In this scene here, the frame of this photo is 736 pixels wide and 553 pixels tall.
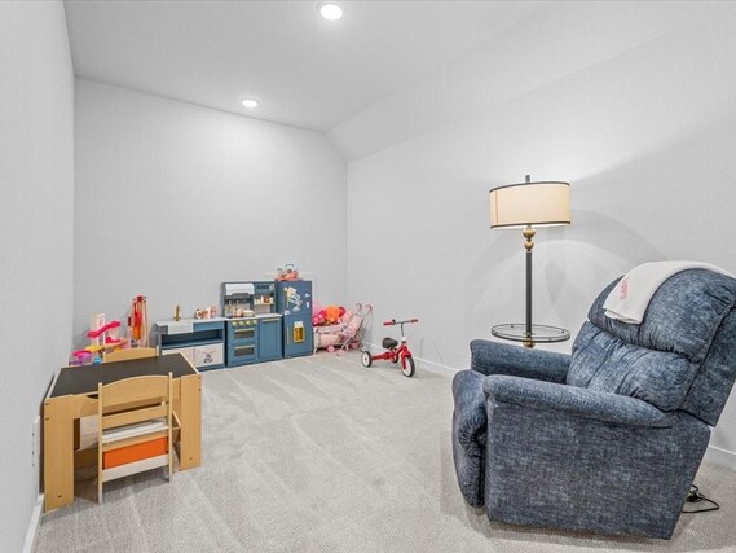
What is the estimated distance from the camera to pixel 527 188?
8.32 feet

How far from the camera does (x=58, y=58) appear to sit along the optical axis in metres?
2.53

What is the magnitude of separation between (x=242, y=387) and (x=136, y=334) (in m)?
1.28

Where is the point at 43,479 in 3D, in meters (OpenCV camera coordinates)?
(-1.50, 0.94, 1.83)

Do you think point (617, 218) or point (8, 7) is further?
point (617, 218)

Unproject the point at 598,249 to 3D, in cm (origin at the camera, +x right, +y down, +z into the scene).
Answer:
(163, -19, 276)

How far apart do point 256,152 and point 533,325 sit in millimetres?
3690

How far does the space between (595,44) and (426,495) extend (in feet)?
9.93

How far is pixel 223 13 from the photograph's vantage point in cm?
279

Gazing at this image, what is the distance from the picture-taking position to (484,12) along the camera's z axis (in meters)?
2.70

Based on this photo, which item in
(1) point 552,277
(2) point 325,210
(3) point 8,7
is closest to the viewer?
(3) point 8,7

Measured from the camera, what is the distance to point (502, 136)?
3.45 meters

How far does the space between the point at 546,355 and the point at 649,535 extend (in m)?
0.90

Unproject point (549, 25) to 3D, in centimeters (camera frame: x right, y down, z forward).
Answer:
(125, -174, 270)

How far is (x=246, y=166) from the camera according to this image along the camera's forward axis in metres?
4.73

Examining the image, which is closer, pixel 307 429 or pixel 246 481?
pixel 246 481

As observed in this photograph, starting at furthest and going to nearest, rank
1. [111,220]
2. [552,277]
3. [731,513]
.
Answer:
[111,220]
[552,277]
[731,513]

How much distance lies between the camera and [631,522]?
154 centimetres

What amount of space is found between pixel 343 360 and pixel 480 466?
2905 mm

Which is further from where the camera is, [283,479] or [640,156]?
[640,156]

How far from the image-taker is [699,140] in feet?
7.50

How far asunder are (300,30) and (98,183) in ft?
8.25

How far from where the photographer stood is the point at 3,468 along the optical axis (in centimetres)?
116
